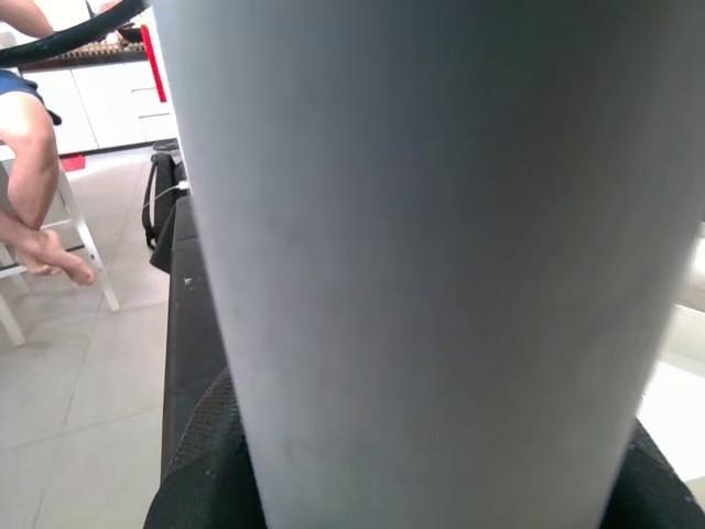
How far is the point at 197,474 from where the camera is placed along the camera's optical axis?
61mm

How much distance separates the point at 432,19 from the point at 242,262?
3.4 centimetres

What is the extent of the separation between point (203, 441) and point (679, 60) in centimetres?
7.3

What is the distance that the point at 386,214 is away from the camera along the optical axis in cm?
4.7

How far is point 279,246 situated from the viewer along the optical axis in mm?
51

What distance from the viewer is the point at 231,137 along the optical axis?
4.9 cm

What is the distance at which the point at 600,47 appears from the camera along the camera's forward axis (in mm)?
42

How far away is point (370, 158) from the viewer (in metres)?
0.046

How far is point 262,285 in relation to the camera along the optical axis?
5.5cm

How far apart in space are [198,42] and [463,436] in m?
0.055

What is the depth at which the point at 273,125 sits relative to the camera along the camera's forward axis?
4.7cm

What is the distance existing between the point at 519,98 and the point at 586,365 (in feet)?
0.104

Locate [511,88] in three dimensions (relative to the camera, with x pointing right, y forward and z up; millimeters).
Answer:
(16, 43, 16)

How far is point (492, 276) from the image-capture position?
0.048m

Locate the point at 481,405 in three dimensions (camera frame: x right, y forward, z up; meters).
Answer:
(0.016, 0.054, -0.018)

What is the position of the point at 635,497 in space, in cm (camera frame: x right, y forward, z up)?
(4.0, 6.1, -3.3)

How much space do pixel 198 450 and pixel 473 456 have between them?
3.8cm
